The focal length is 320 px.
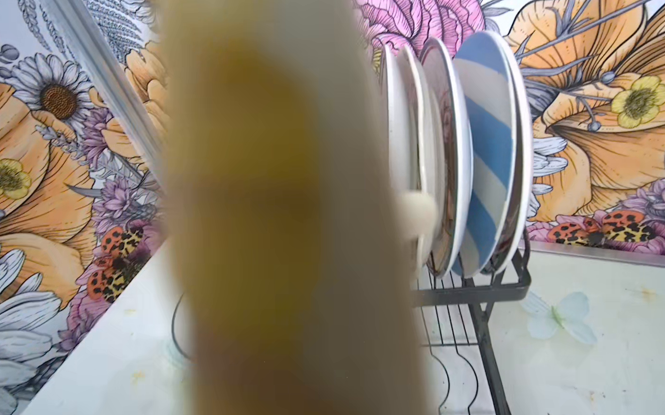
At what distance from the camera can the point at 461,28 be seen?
1.311 ft

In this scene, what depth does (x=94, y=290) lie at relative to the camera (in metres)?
0.664

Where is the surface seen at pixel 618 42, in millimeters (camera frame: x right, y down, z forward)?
(339, -184, 350)

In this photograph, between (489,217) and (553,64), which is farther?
(553,64)

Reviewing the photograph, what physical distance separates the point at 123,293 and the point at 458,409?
0.629 metres

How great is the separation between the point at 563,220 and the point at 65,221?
2.899 feet

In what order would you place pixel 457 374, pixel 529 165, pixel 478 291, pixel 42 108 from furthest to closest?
1. pixel 42 108
2. pixel 457 374
3. pixel 478 291
4. pixel 529 165

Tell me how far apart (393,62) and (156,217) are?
73.1 cm

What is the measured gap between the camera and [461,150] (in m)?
0.194

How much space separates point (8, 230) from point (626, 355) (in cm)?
92.5

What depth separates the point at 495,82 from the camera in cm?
20.9

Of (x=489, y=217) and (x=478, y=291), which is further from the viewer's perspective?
(x=478, y=291)

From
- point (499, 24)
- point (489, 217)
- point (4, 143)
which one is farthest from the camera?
point (4, 143)

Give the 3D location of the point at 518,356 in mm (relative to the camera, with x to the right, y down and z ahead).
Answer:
(263, 196, 431)

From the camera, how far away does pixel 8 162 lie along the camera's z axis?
0.527 m

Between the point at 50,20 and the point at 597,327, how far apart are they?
971 mm

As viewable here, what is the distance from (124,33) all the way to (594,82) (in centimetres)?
74.3

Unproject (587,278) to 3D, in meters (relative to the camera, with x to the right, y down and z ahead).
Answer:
(0.416, 0.108, 0.487)

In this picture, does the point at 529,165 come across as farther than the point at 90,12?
No

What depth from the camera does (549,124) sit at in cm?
43.3

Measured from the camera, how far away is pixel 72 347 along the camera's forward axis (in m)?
0.636

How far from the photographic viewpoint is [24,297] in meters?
0.560

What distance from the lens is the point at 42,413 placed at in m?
0.517
